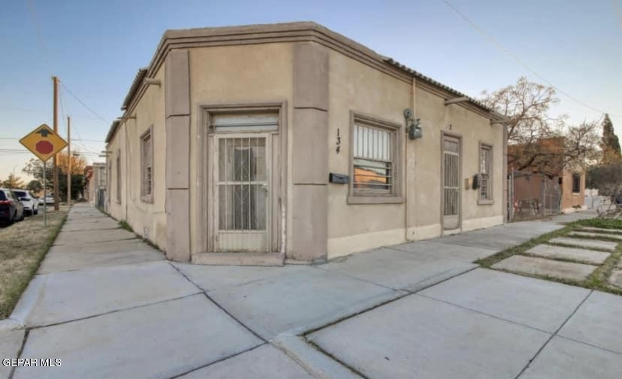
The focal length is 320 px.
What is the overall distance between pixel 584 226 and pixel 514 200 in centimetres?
626

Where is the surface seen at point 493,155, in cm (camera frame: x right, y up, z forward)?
(624, 115, 1100)

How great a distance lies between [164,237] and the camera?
251 inches

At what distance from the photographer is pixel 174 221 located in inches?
225

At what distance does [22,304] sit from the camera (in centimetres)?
364

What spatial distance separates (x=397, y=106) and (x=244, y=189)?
3.98 m

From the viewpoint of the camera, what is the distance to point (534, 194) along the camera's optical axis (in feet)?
67.4

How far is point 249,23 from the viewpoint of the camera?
5.66 meters

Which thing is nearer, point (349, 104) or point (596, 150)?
point (349, 104)

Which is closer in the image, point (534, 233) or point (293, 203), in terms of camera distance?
point (293, 203)

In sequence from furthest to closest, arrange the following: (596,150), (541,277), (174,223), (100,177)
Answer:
(100,177) > (596,150) > (174,223) > (541,277)

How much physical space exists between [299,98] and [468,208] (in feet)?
22.3

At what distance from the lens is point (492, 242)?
7.84 meters

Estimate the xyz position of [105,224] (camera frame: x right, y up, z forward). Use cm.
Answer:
(-760, -130, 1195)

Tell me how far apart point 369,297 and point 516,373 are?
1.74 m

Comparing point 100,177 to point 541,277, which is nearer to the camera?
point 541,277

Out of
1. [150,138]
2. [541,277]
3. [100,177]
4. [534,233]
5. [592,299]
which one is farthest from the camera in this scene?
[100,177]

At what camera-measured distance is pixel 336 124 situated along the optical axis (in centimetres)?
598

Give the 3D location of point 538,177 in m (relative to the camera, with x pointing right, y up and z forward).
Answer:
(14.17, 0.72, 20.11)

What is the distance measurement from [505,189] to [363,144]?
7641 mm

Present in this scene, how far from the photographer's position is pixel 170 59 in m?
5.73

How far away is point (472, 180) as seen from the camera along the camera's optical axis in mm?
9805

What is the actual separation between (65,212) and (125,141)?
1167 cm
